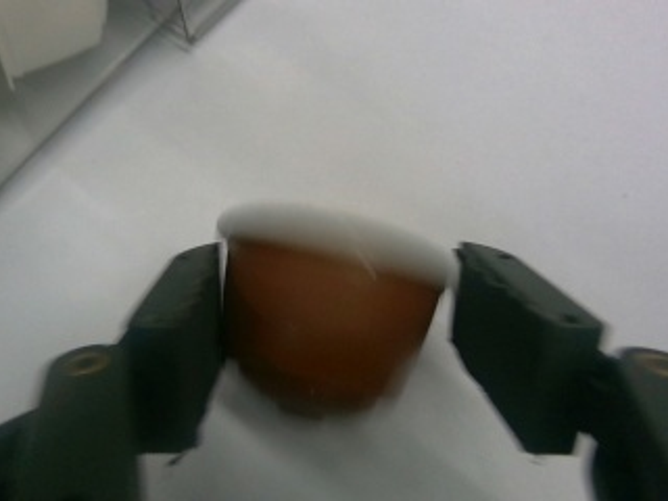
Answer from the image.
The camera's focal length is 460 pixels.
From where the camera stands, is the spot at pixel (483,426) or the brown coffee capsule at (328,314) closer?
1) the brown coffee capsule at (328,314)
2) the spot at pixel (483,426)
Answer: 1) the brown coffee capsule at (328,314)
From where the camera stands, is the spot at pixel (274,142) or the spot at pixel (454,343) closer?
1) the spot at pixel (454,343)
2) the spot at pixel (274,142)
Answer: 1) the spot at pixel (454,343)
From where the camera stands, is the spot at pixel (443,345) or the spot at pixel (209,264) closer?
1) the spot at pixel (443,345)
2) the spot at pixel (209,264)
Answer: 2) the spot at pixel (209,264)
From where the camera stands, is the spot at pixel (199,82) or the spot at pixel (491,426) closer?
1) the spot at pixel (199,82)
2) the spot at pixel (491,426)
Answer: 2) the spot at pixel (491,426)
